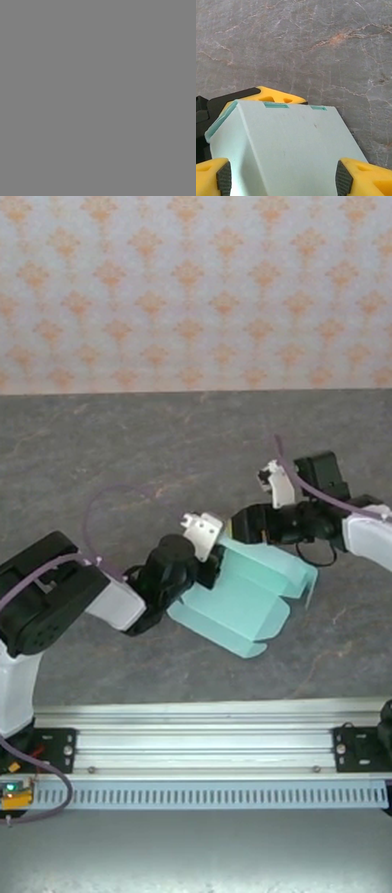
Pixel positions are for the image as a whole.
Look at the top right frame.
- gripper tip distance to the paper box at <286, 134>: 3 cm
